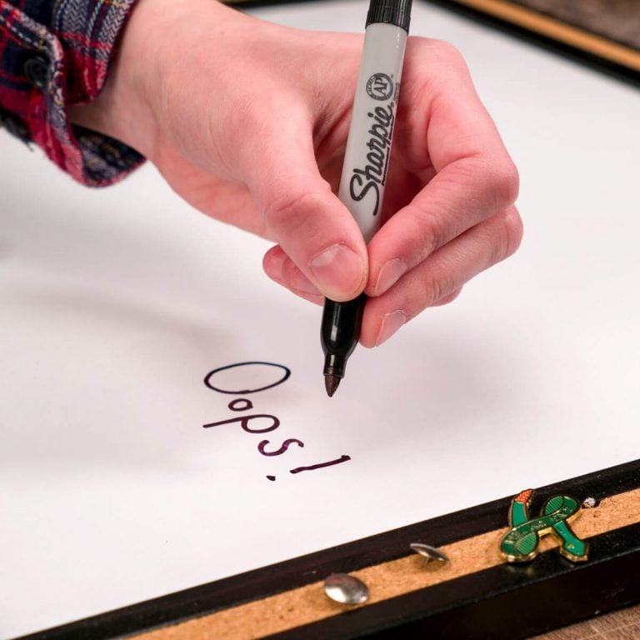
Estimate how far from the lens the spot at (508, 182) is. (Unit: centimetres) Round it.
41 centimeters.

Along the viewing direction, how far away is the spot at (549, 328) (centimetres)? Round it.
46 centimeters.

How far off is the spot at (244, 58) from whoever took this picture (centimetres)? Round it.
44 centimeters.

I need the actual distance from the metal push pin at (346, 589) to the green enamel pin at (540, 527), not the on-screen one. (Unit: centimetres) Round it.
5 centimeters.

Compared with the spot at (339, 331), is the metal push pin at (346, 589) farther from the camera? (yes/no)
No.

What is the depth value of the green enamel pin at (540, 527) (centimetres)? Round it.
36 centimeters.

